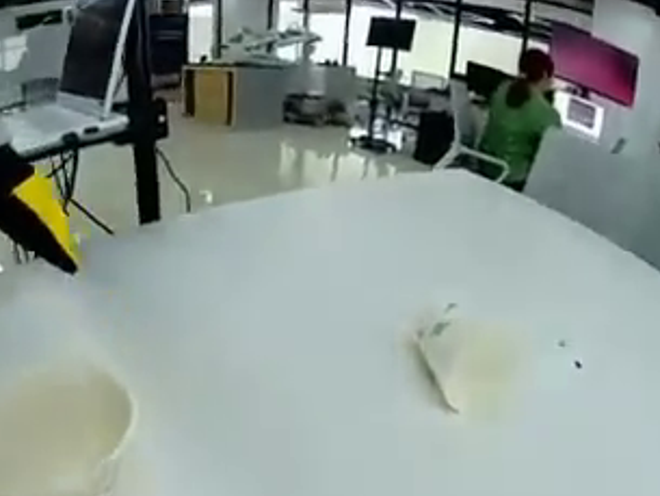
Q: In terms of distance from the camera, does the crumpled cup at 470,360 exceed the spot at pixel 470,252?
A: No.
Q: Of the spot at pixel 295,232 and the spot at pixel 555,380, which has the smaller depth? Tell me briefly.
A: Should be the spot at pixel 555,380.
Q: Which sits further from the lens, the spot at pixel 526,406 or the spot at pixel 524,276? Tell me briefly.
A: Looks like the spot at pixel 524,276.
